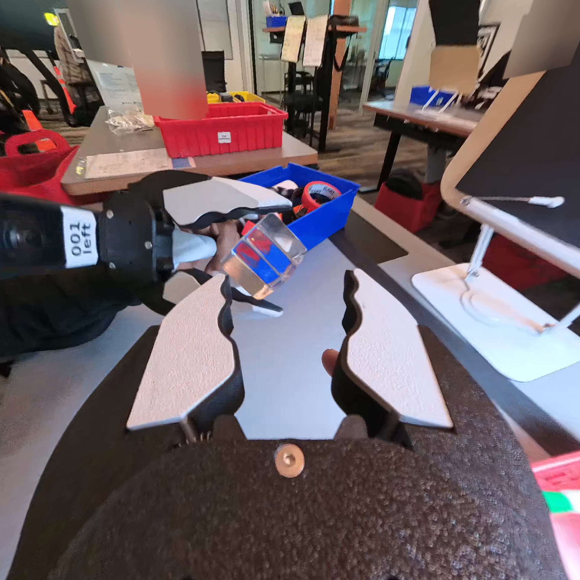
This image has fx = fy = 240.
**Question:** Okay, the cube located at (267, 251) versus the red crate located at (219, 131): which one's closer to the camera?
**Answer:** cube

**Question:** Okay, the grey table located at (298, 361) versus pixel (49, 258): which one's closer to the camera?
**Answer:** pixel (49, 258)

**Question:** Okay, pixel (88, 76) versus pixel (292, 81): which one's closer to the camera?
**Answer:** pixel (88, 76)

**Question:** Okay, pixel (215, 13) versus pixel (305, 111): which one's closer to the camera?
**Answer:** pixel (305, 111)

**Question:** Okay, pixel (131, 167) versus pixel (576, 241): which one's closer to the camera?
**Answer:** pixel (576, 241)

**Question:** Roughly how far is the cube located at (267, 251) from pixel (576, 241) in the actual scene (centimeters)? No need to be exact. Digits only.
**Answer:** 34

